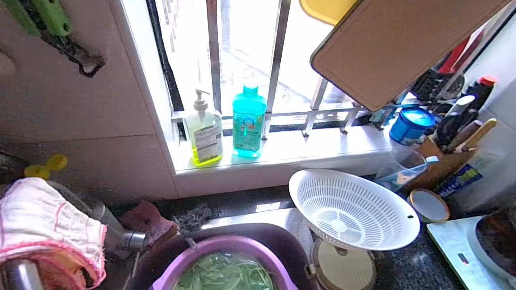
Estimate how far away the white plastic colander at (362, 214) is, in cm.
58.1
